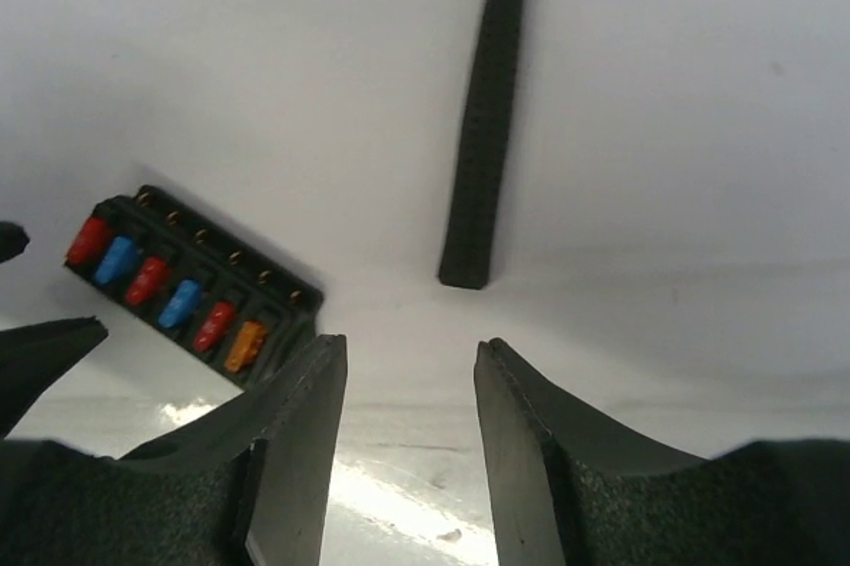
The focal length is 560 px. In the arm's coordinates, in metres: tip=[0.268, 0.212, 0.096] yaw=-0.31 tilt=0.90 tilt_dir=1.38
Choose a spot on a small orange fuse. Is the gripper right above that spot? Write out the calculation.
Small orange fuse: at (252, 333)
Where the gripper would land: (437, 328)
Gap right in the image ≈ -0.070 m
Gap up in the image ≈ -0.001 m
Image right, in the arm's axes = (cos(yaw), sin(yaw)) = (cos(-0.31), sin(-0.31)) = (0.952, -0.305)
Image up, in the arm's axes = (-sin(yaw), cos(yaw)) = (0.305, 0.952)
Move = gap right × image right + gap up × image up = -0.070 × (0.952, -0.305) + (-0.001) × (0.305, 0.952) = (-0.067, 0.020) m
New position = tip + move = (0.268, 0.212) + (-0.067, 0.020) = (0.201, 0.232) m
Length of the move = √((-0.067)² + 0.020²) = 0.070 m
Lined up (within 0.02 m)? 0.070 ≥ 0.02, so no
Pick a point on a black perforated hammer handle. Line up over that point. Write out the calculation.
Black perforated hammer handle: at (491, 92)
Where the gripper would land: (437, 328)
Gap right in the image ≈ 0.023 m
Gap up in the image ≈ 0.090 m
Image right, in the arm's axes = (cos(yaw), sin(yaw)) = (cos(-0.31), sin(-0.31)) = (0.952, -0.305)
Image up, in the arm's axes = (-sin(yaw), cos(yaw)) = (0.305, 0.952)
Move = gap right × image right + gap up × image up = 0.023 × (0.952, -0.305) + 0.090 × (0.305, 0.952) = (0.049, 0.079) m
New position = tip + move = (0.268, 0.212) + (0.049, 0.079) = (0.317, 0.291) m
Length of the move = √(0.049² + 0.079²) = 0.093 m
Lined up before moving (within 0.02 m)? 0.093 ≥ 0.02, so no
